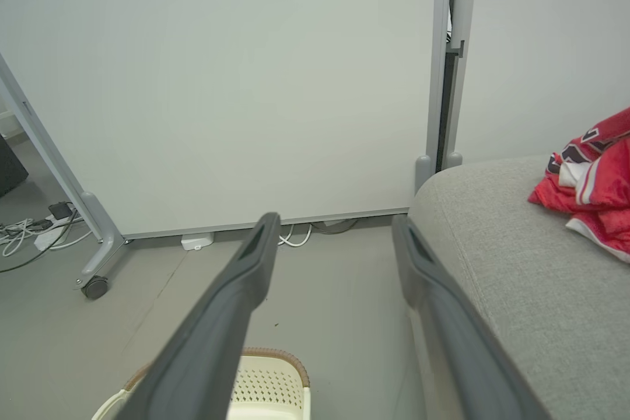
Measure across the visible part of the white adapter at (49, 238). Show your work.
Real span ≈ 12.6 cm
Opposite edges: (34, 244), (68, 232)
Apparent span = sqrt((68 - 34)^2 + (244 - 232)^2) = 36 px
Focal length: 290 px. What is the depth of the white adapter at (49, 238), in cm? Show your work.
Distance from the camera = focal length * real span / apparent span = 290 * 12.6 / 36 = 101.5 cm
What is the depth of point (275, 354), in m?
0.433
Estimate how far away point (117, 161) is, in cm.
74.0
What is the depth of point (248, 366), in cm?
45.9
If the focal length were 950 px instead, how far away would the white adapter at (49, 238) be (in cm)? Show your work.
Distance from the camera = focal length * real span / apparent span = 950 * 12.6 / 36 = 332.5 cm
